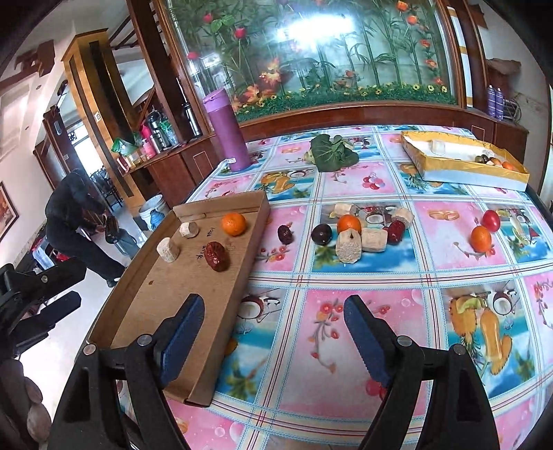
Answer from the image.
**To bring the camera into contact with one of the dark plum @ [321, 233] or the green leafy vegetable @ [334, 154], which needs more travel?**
the green leafy vegetable

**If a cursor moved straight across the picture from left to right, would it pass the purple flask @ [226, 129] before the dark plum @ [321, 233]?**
yes

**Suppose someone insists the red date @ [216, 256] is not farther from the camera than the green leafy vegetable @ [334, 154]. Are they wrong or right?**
right

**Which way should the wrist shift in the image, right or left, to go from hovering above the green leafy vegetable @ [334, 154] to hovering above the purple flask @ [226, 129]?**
left

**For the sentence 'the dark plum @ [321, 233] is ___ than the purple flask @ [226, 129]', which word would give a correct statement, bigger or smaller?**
smaller

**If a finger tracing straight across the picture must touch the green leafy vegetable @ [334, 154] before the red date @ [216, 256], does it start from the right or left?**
right

